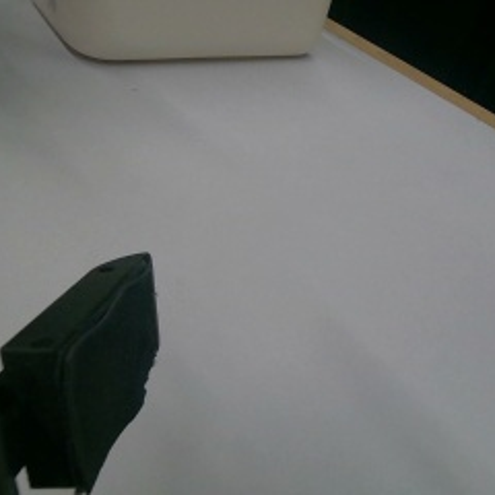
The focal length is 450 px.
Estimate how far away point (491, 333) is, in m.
0.226
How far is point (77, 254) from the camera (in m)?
0.200
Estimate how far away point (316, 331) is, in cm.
20.0
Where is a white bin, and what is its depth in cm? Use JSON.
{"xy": [112, 29], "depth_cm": 32.7}
